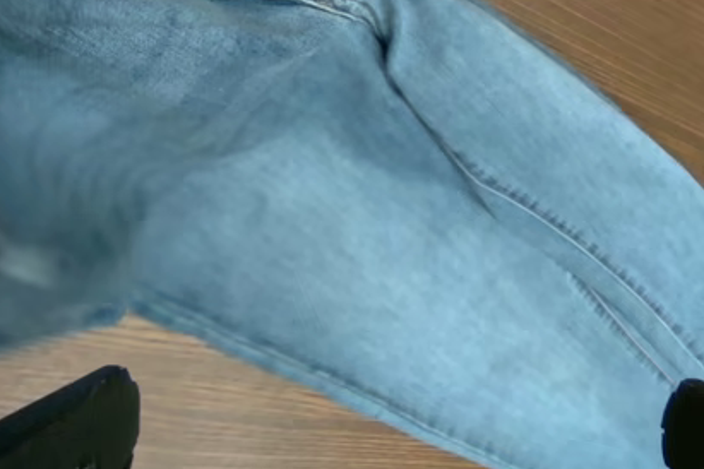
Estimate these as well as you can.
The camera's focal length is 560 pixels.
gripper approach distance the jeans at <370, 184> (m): 0.26
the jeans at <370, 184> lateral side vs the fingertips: left
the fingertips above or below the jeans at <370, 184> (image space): below
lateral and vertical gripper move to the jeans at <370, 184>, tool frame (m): 0.02 left, then 0.08 down
